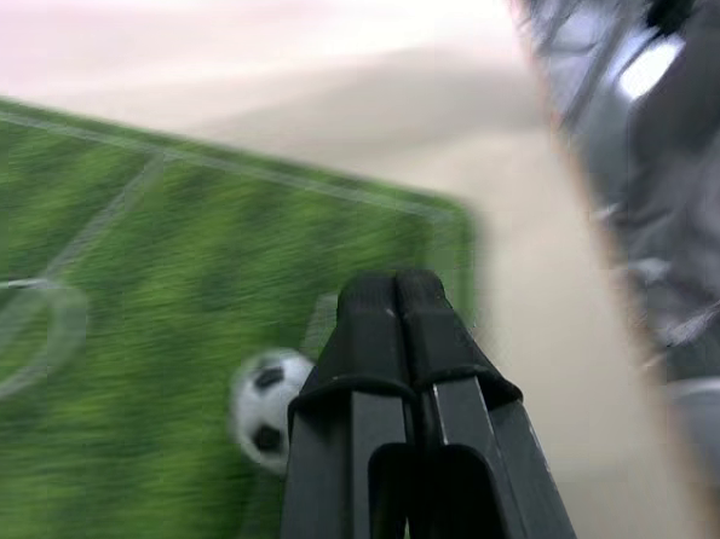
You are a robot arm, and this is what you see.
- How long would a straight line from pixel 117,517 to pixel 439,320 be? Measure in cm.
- Roughly 7.5 cm
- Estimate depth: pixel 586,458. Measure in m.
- Roughly 0.109 m
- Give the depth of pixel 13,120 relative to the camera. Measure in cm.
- Roughly 19.3 cm
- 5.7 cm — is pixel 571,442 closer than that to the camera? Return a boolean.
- False
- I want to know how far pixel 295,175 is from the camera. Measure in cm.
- Roughly 17.9 cm
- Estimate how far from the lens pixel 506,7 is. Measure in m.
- Roughly 0.362 m
